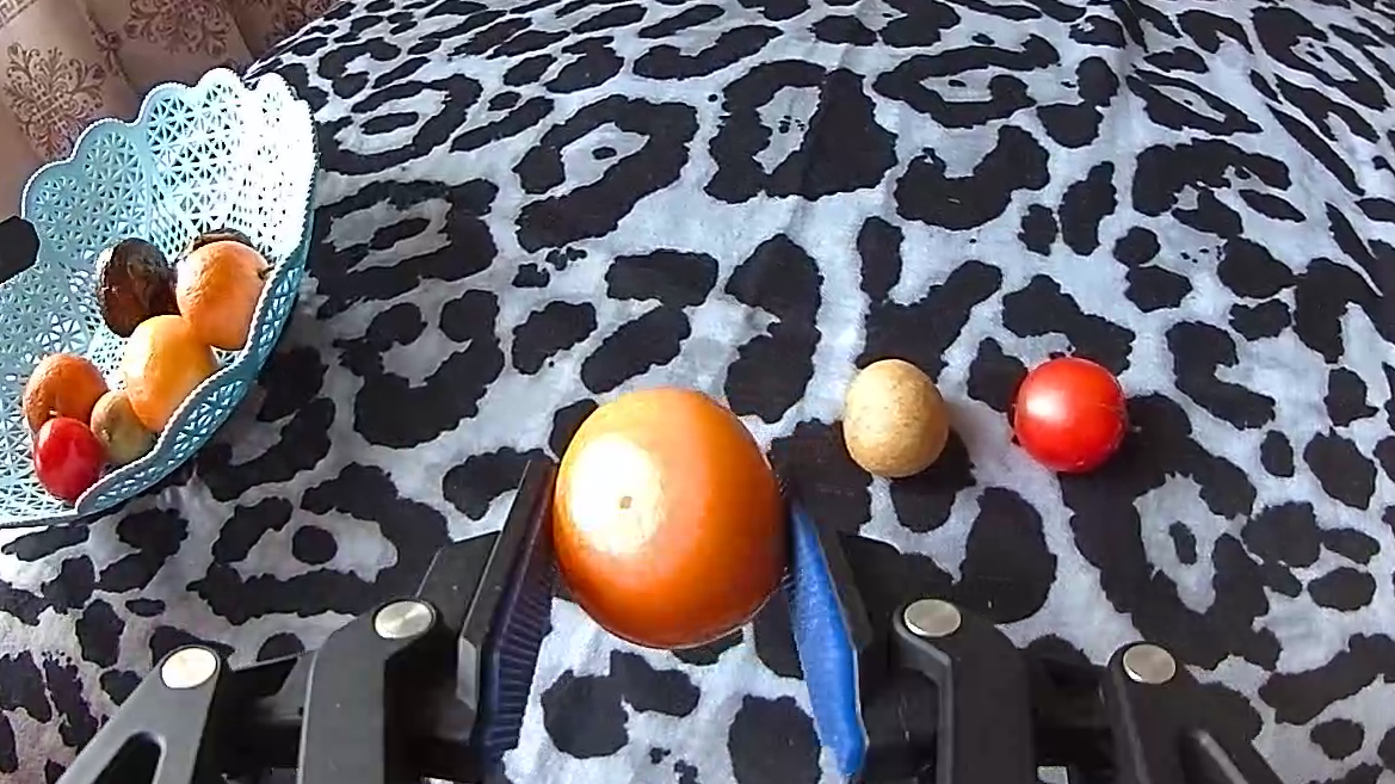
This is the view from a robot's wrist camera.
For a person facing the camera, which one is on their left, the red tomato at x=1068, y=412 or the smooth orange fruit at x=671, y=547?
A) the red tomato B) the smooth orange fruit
A)
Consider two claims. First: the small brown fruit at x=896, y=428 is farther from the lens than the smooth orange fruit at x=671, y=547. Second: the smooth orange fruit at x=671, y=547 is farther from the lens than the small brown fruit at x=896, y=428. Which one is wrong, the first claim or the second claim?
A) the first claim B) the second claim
B)
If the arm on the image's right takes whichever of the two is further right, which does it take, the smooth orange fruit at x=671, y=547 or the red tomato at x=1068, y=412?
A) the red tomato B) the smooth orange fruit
A)
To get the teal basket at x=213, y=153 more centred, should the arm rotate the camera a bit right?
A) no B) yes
A)
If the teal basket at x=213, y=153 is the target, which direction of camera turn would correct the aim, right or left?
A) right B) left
B)
